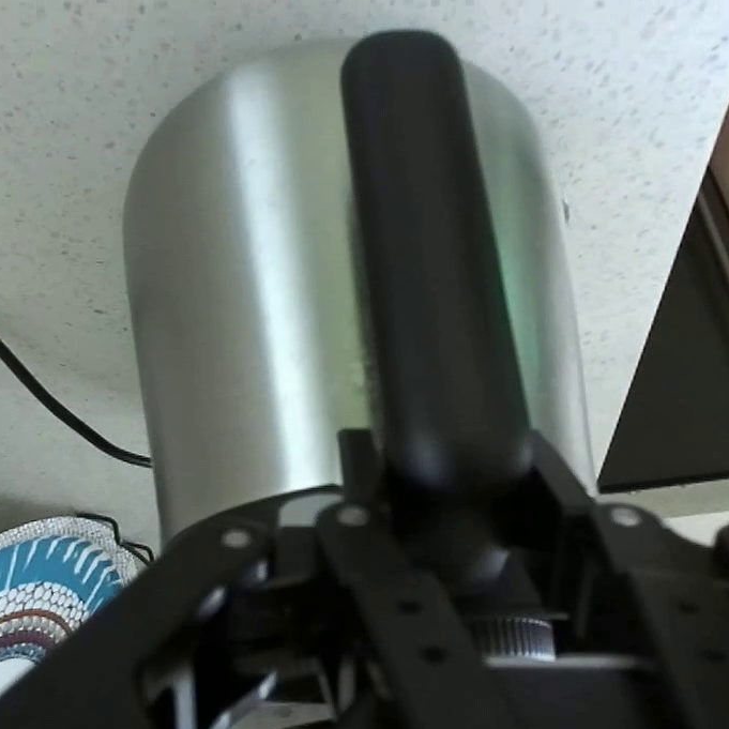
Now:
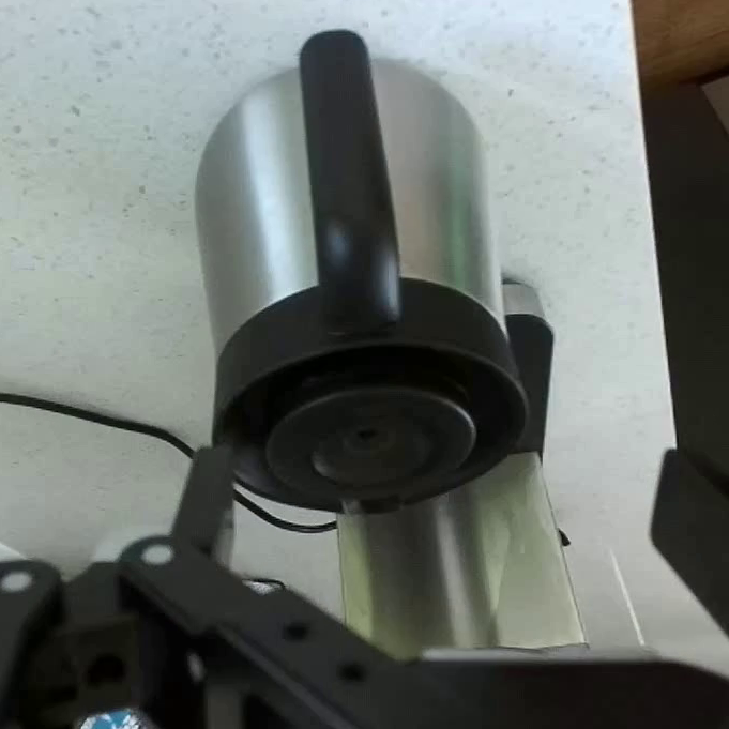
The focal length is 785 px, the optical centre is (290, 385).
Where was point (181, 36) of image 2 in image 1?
out of view
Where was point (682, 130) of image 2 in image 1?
hidden
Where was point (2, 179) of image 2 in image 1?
out of view
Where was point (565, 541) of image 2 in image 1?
hidden
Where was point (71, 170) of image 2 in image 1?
out of view
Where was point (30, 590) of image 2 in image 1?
on the gripper
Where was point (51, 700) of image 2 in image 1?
on the gripper
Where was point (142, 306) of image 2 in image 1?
out of view
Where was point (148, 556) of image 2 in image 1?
on the gripper
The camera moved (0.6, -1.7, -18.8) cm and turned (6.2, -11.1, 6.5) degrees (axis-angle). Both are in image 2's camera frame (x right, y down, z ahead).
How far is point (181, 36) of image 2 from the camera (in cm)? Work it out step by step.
Match in image 1: out of view, so can't triangulate
Depth ≈ 36.3 cm
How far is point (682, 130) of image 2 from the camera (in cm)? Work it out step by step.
Match in image 1: hidden, so can't triangulate
Depth ≈ 126.8 cm
